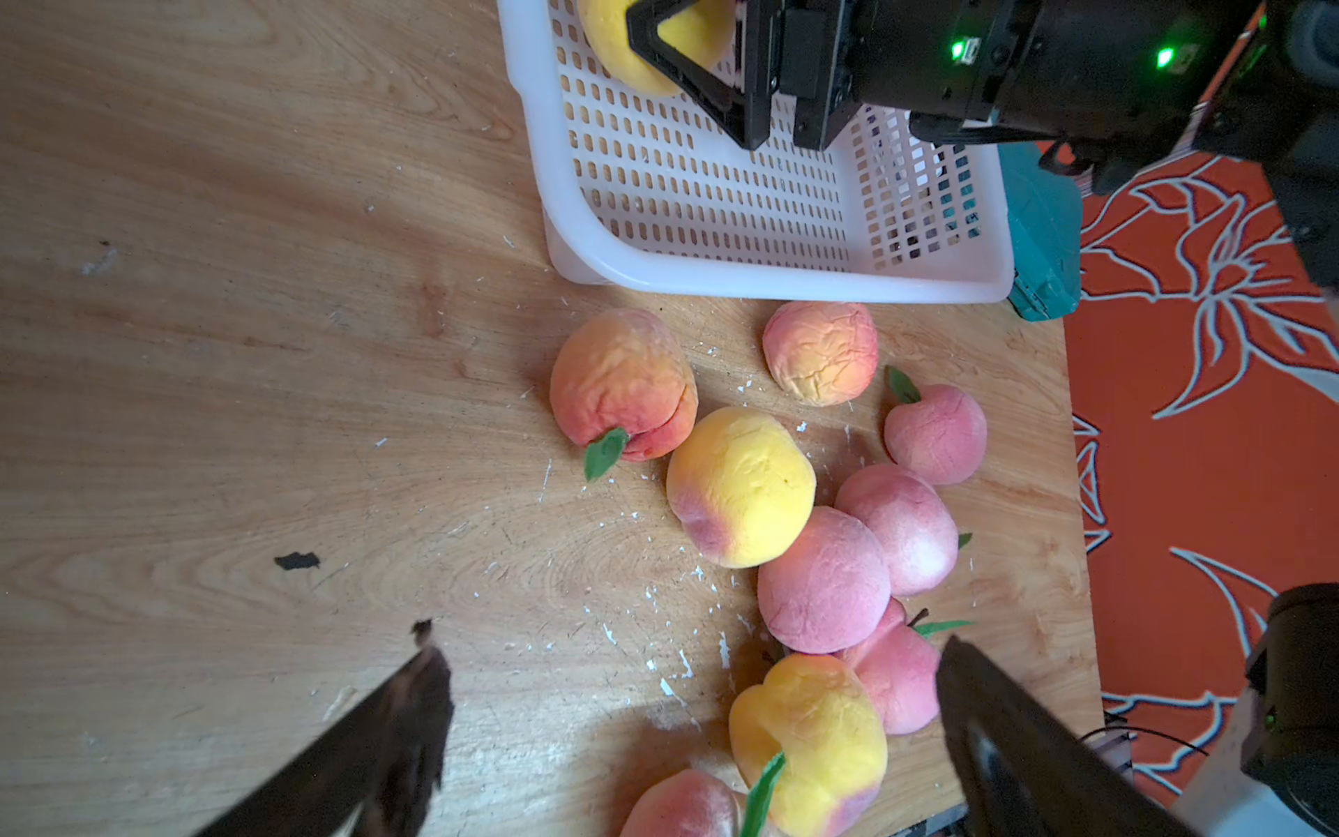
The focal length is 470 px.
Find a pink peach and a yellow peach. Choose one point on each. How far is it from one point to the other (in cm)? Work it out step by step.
Pink peach: at (820, 338), depth ≈ 28.8 cm
Yellow peach: at (741, 483), depth ≈ 22.6 cm
Offset across the image ≈ 9.3 cm
Depth offset = 28.8 − 22.6 = 6.2 cm
Distance = √(offset across the image² + depth offset²) = √(9.3² + 6.2²) = 11.2 cm
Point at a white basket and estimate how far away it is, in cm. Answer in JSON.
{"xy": [876, 219], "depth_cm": 39.8}
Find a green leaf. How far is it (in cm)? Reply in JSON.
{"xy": [607, 448], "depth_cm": 21.9}
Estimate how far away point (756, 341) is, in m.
0.34
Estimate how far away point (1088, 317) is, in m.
0.72
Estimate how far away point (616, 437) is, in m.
0.21
